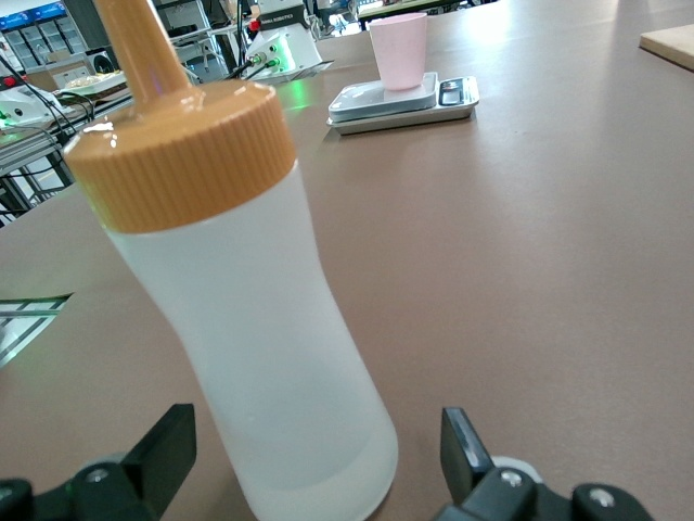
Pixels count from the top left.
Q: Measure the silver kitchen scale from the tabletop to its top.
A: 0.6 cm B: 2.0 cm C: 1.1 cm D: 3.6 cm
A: D
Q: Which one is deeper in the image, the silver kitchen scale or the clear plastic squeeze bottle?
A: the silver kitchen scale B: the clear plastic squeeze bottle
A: A
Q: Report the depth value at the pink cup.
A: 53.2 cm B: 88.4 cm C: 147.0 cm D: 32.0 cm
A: A
